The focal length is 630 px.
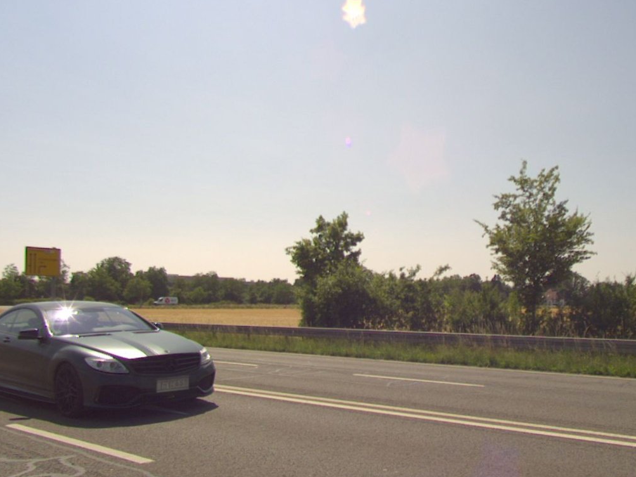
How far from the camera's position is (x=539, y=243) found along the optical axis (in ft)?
68.2

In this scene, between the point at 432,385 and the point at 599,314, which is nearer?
the point at 432,385

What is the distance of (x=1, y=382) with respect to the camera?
9420mm

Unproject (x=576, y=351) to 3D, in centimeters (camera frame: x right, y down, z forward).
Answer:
(610, 257, 1421)

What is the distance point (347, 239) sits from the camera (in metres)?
27.4

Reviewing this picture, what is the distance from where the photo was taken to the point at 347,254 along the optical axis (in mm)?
27748

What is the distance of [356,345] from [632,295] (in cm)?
889

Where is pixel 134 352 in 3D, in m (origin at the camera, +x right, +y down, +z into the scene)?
(-2.58, 1.60, 9.23)

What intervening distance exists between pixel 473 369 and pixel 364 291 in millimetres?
9157

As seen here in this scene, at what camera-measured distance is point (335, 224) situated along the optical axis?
27.3 m

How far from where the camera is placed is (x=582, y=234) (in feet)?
68.6

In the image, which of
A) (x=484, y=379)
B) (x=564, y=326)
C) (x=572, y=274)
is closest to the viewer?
(x=484, y=379)

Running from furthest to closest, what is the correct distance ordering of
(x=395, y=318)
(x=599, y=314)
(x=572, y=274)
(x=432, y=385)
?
(x=395, y=318), (x=572, y=274), (x=599, y=314), (x=432, y=385)

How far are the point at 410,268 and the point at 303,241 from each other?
223 inches

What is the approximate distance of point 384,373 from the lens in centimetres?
1352

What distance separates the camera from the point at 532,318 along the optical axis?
68.3 feet

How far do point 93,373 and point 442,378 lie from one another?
6.52 meters

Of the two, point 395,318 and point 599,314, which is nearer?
point 599,314

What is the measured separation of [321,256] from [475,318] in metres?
7.85

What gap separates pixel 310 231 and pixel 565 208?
11.3m

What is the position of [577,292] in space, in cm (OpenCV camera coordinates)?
(866, 174, 2027)

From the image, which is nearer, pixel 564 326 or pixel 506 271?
pixel 564 326

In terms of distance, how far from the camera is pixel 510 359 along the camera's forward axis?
50.0ft
